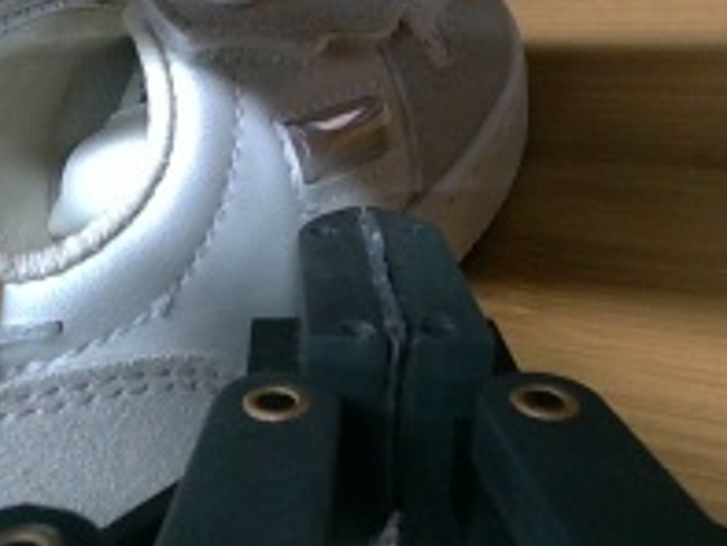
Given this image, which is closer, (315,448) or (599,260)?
(315,448)

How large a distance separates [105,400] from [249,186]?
3.1 cm

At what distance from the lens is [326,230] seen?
3.80 inches

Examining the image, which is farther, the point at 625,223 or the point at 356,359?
the point at 625,223

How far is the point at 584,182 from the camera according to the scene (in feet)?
0.510

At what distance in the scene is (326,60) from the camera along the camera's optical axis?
119 mm

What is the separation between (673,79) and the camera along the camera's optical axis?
0.559 feet

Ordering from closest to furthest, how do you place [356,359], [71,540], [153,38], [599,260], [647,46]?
[71,540] → [356,359] → [153,38] → [599,260] → [647,46]

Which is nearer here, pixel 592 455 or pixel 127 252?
pixel 592 455

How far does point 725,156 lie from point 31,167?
0.123 m

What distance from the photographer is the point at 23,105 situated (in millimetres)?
123

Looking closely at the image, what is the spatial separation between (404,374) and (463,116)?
68 millimetres

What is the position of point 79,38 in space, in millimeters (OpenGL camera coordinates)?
(-46, 38, -124)

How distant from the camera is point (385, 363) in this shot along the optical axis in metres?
0.077

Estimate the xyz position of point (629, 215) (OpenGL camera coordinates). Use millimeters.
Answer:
(47, 10, -148)

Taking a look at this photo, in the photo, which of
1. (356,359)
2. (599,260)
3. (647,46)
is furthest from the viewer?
(647,46)

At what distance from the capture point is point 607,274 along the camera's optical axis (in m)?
0.140

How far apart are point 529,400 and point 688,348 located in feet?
0.210

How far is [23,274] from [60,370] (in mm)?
12

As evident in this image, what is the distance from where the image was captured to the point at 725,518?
0.109m

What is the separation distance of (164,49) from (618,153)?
93mm

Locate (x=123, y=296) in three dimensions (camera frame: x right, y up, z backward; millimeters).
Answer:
(-29, -3, -94)

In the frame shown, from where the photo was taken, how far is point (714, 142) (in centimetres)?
15.6
